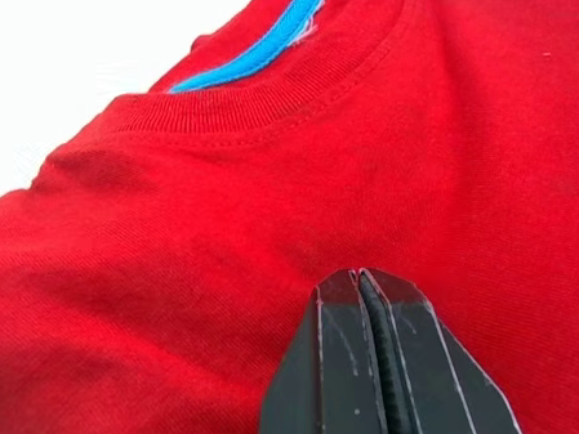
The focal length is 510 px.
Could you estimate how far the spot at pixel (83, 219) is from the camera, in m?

0.102 m.

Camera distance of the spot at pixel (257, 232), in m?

0.103 m.

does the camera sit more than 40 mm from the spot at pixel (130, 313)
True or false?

True.

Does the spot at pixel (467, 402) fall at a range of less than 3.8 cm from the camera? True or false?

False.

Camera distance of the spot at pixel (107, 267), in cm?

9.2 cm.

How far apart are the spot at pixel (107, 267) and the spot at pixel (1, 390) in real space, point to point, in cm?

2.6 cm.

